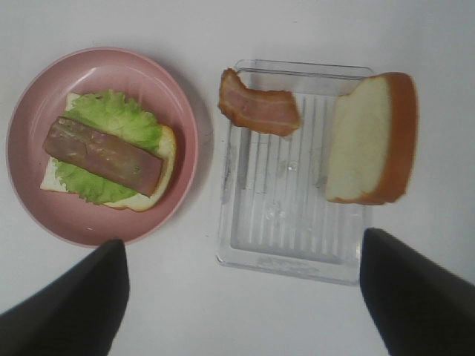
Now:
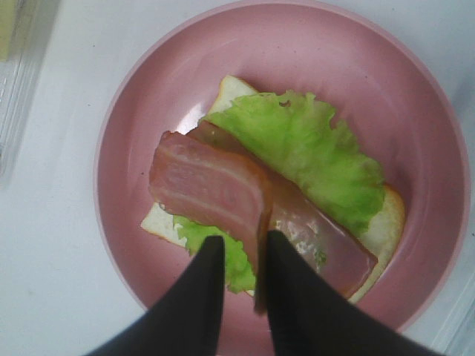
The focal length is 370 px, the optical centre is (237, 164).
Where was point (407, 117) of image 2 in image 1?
[166, 90]
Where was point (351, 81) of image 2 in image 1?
[136, 81]
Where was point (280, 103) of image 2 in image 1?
[96, 97]
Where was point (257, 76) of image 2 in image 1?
[90, 91]
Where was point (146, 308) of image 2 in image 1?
[51, 233]
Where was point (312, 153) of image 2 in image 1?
[120, 118]
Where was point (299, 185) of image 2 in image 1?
[118, 136]
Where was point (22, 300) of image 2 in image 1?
out of view
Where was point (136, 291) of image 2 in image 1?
[44, 225]
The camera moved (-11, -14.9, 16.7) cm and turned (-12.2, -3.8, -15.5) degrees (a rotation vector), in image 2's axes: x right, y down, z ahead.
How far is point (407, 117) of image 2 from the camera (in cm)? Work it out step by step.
In image 1: (166, 90)
Lens distortion: small
With the camera's turn undone = (166, 90) rotated by (12.2, 3.8, 15.5) degrees = (221, -9)
Disparity in x = 221 - 407 = -186 px
Pixels from centre = 221 - 237 = -16 px
Depth = (focal length * move right - pixels from centre * move ahead) / disparity = (370 * (-11) - (-16) * 16.7) / (-186) = (-4070 - (-267.2)) / (-186) = -3802.8 / (-186) = 20.4 cm
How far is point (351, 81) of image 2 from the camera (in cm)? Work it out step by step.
In image 1: (136, 81)
Lens distortion: small
With the camera's turn undone = (136, 81) rotated by (12.2, 3.8, 15.5) degrees = (193, -28)
Disparity in x = 193 - 351 = -158 px
Pixels from centre = 193 - 237 = -44 px
Depth = (focal length * move right - pixels from centre * move ahead) / disparity = (370 * (-11) - (-44) * 16.7) / (-158) = (-4070 - (-734.8)) / (-158) = -3335.2 / (-158) = 21.1 cm
